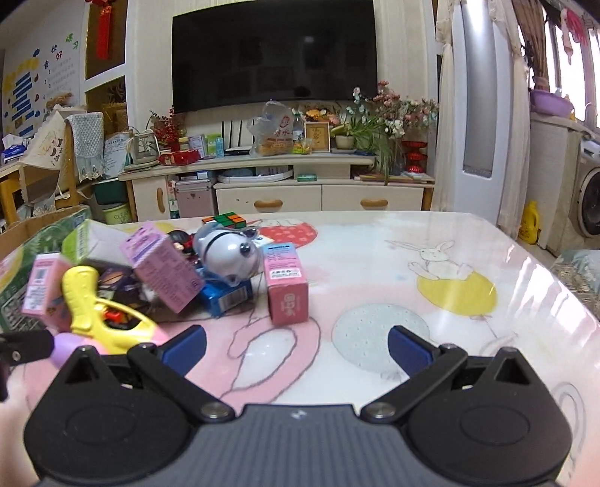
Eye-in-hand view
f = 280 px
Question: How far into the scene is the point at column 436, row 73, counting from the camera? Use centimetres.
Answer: 115.7

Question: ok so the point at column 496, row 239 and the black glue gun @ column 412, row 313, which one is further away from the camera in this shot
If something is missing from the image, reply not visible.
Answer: not visible

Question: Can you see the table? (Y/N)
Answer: Y

